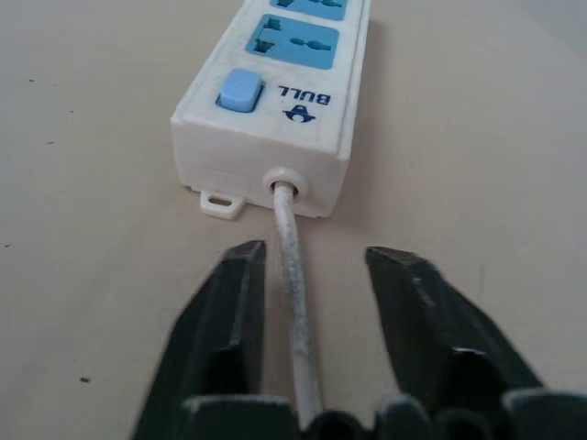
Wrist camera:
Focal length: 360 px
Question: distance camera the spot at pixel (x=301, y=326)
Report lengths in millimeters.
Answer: 106

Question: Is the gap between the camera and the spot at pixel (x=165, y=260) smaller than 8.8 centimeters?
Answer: No

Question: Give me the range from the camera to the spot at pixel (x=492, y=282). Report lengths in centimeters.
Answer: 13.8

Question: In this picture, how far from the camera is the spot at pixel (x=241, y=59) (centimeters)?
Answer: 13.4

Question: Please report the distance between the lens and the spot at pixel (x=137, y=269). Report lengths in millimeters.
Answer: 118

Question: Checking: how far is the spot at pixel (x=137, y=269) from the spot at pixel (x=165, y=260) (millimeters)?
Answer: 9

